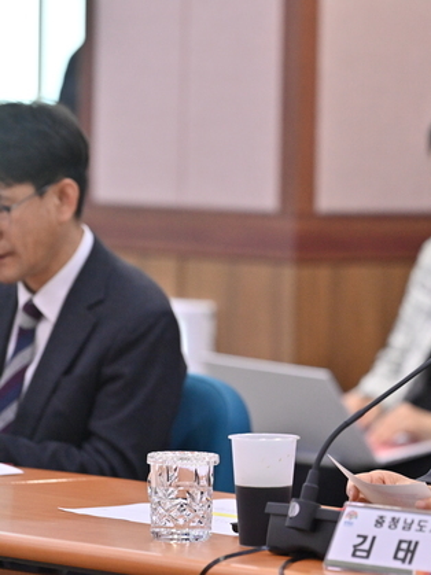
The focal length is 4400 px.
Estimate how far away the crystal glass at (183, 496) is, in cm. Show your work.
Opposite edges: (183, 451), (183, 541)
Real span ≈ 11.0 cm
Span in pixels = 541 - 451 = 90 px
Distance = focal length × real span / span in pixels = 4400 × 11.0 / 90 = 537.8 cm
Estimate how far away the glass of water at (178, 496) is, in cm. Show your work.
Opposite edges: (183, 451), (183, 541)
Real span ≈ 11.0 cm
Span in pixels = 541 - 451 = 90 px
Distance = focal length × real span / span in pixels = 4400 × 11.0 / 90 = 537.8 cm
